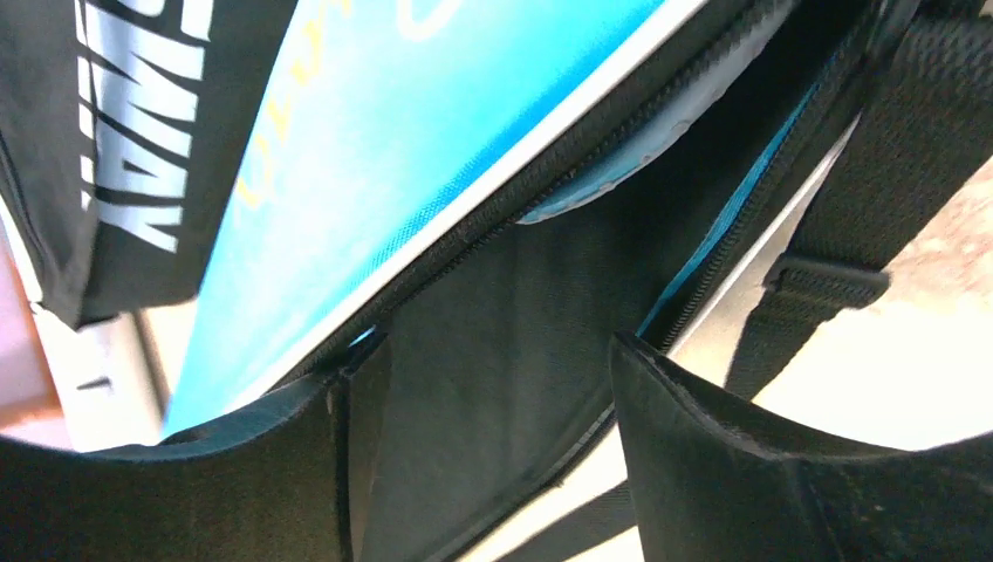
**Question:** How much further along its pointing direction must the tool tip go to reach the level of the black cover at (132, 87) (centimetres)?
**Answer:** Looking down the gripper's axis, the fingertips are behind the black cover at (132, 87) by 14.2 cm.

**Question:** How far must the arm move sideways so the gripper is aligned with the black cover at (132, 87) (centimetres)?
**Answer:** For the fingers to line up with the black cover at (132, 87), the hand should shift 17.5 cm left.

